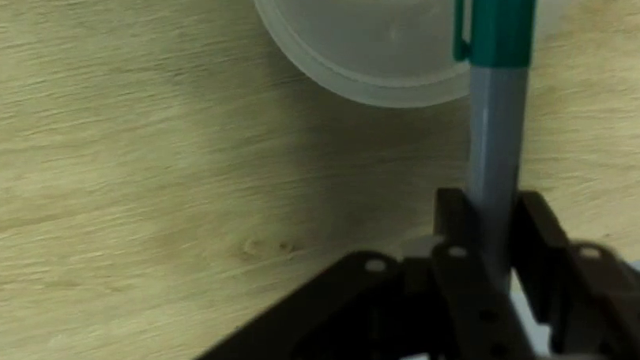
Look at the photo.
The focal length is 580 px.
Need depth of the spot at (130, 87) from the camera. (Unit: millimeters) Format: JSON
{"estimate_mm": 277}

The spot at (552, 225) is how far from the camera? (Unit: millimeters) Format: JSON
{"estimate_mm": 141}

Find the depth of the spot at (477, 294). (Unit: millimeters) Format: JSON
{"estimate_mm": 104}

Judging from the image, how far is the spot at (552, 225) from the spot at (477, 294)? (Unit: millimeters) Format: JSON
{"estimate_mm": 48}

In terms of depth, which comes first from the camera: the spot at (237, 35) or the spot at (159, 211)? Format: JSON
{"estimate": "spot at (237, 35)"}

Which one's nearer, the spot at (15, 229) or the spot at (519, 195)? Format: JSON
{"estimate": "spot at (519, 195)"}

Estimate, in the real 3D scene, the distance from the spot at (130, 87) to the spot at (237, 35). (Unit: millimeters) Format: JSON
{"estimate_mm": 55}

